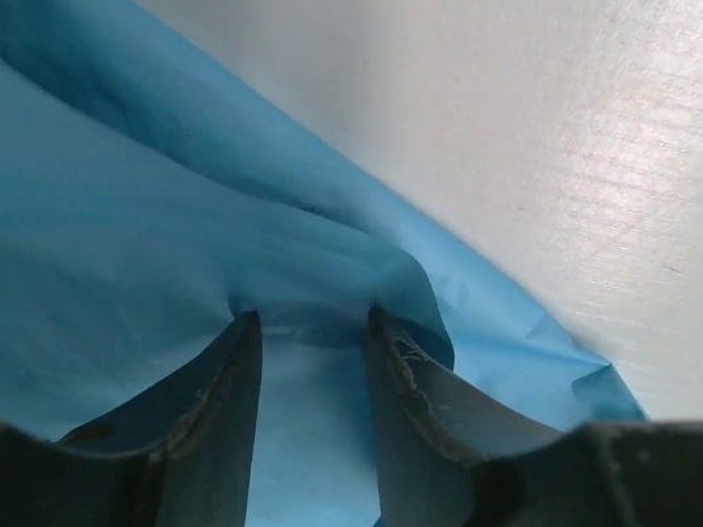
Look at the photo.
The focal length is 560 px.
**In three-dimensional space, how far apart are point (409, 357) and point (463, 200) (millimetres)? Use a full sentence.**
The direct distance between point (409, 357) and point (463, 200) works out to 43 millimetres.

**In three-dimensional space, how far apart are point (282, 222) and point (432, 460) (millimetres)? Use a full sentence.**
The direct distance between point (282, 222) and point (432, 460) works out to 83 millimetres.

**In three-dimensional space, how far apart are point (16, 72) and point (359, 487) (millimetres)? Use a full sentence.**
The direct distance between point (16, 72) and point (359, 487) works out to 149 millimetres.

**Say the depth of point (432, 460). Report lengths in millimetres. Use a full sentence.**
As far as I can tell, point (432, 460) is 63 millimetres from the camera.

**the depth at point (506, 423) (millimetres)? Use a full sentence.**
The distance from the camera to point (506, 423) is 77 millimetres.

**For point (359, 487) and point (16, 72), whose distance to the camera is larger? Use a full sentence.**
Between point (359, 487) and point (16, 72), the more distant from the lens is point (359, 487).

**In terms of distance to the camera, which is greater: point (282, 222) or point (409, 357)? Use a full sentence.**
Of point (282, 222) and point (409, 357), the more remote from the camera is point (282, 222).

